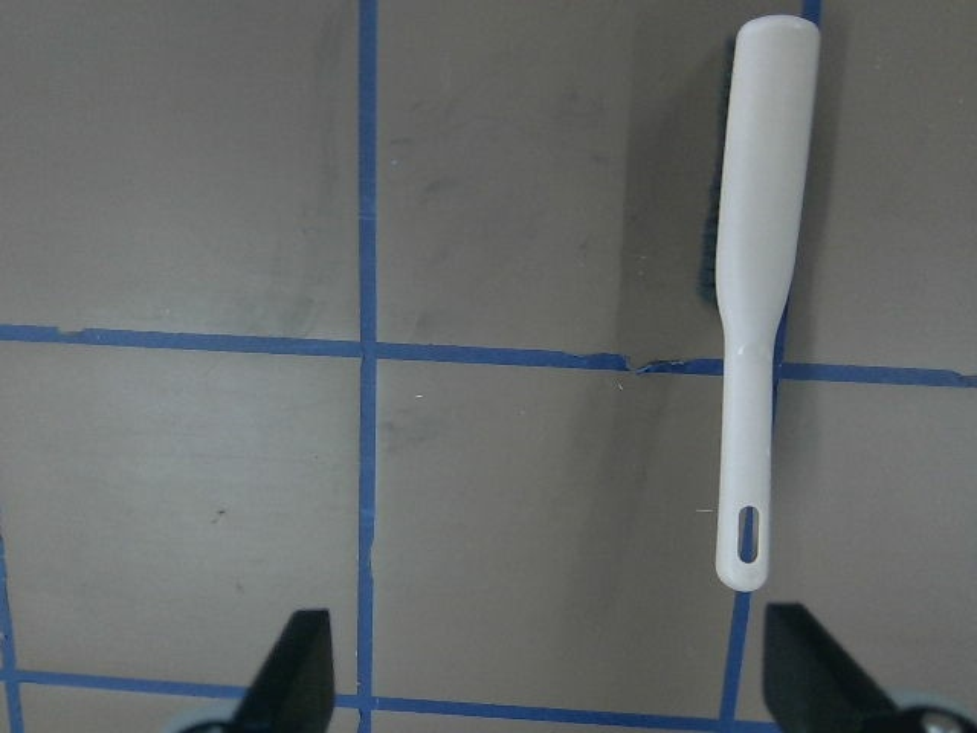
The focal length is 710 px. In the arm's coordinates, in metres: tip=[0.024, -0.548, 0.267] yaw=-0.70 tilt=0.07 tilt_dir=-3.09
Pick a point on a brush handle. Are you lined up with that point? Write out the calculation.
Brush handle: at (774, 61)
Spot straight below the gripper: (537, 399)
Error right in the picture: about 0.113 m
Error up in the picture: about 0.173 m
Picture right, in the arm's axes = (cos(yaw), sin(yaw)) = (cos(-0.70), sin(-0.70)) = (0.765, -0.644)
Picture up, in the arm's axes = (-sin(yaw), cos(yaw)) = (0.644, 0.765)
Move = error right * picture right + error up * picture up = 0.113 * (0.765, -0.644) + 0.173 * (0.644, 0.765) = (0.198, 0.060) m
Goal = tip + move = (0.024, -0.548) + (0.198, 0.060) = (0.222, -0.488) m
Length of the move = sqrt(0.198^2 + 0.060^2) = 0.207 m
Lined up (within 0.02 m)? 0.207 >= 0.02, so no
